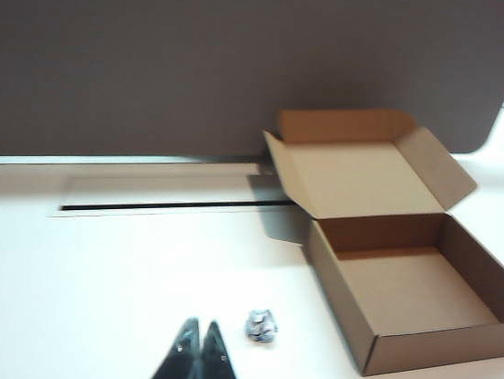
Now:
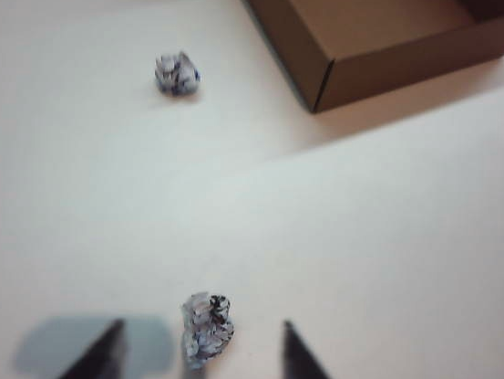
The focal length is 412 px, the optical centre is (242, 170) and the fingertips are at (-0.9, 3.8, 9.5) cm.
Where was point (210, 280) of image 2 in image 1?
out of view
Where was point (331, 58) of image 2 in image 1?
[376, 333]
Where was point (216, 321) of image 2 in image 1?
out of view
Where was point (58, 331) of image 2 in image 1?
out of view
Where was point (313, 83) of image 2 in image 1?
[363, 350]
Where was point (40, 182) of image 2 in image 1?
out of view
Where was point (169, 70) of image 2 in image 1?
[257, 321]
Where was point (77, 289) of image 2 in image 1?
out of view
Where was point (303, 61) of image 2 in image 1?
[356, 331]
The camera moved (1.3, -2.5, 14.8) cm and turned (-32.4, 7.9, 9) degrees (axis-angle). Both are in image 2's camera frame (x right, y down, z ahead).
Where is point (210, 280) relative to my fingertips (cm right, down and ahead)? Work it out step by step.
Match in image 1: out of view, so can't triangulate
Depth ~ 27.0 cm
Right of the camera = (x - centre x) * depth / focal length = (210 - 242) * 27.0 / 412 = -2.1 cm
Down from the camera = (y - centre y) * depth / focal length = (280 - 170) * 27.0 / 412 = 7.2 cm
From the fingertips = (right, down, depth) - fingertips = (-2.1, 7.2, 27.0) - (-0.9, 3.8, 9.5) = (-1.2, 3.4, 17.5) cm
Between the fingers? no
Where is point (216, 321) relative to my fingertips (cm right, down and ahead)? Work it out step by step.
Match in image 1: out of view, so can't triangulate
Depth ~ 23.8 cm
Right of the camera = (x - centre x) * depth / focal length = (216 - 242) * 23.8 / 412 = -1.5 cm
Down from the camera = (y - centre y) * depth / focal length = (321 - 170) * 23.8 / 412 = 8.7 cm
From the fingertips = (right, down, depth) - fingertips = (-1.5, 8.7, 23.8) - (-0.9, 3.8, 9.5) = (-0.6, 4.9, 14.3) cm
Between the fingers? no
